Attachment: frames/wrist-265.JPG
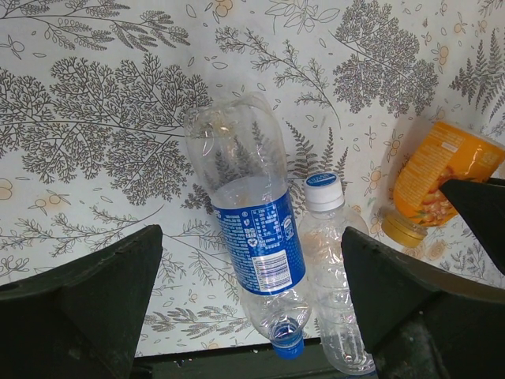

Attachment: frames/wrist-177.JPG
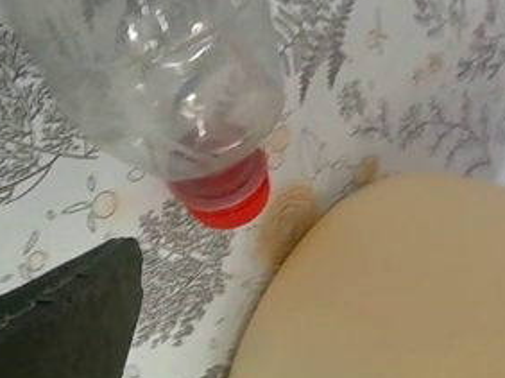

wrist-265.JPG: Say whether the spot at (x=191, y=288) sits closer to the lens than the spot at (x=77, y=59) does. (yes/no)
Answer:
no
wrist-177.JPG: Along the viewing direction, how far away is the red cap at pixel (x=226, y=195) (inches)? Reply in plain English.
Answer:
The red cap at pixel (x=226, y=195) lies at roughly 8.5 inches from the camera.
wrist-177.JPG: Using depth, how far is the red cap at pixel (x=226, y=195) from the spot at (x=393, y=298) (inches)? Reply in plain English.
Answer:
The Euclidean distance from the red cap at pixel (x=226, y=195) to the spot at (x=393, y=298) measures 3.3 inches.
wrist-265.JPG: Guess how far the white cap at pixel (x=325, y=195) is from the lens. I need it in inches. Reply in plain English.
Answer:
In camera coordinates, the white cap at pixel (x=325, y=195) has a depth of 9.4 inches.
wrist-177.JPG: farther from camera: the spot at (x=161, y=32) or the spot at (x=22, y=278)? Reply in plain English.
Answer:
Of the spot at (x=161, y=32) and the spot at (x=22, y=278), the camera is farther from the spot at (x=22, y=278).
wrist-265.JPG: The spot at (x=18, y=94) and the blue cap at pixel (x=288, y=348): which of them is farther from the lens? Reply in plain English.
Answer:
Looking at the spot at (x=18, y=94) and the blue cap at pixel (x=288, y=348), the one further back is the blue cap at pixel (x=288, y=348).
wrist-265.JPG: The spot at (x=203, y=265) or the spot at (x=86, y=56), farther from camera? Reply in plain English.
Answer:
Seen from the camera, of the spot at (x=203, y=265) and the spot at (x=86, y=56) the further one is the spot at (x=203, y=265).
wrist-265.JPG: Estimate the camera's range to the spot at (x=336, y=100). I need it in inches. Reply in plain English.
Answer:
Relative to the camera, the spot at (x=336, y=100) sits at a depth of 10.5 inches.
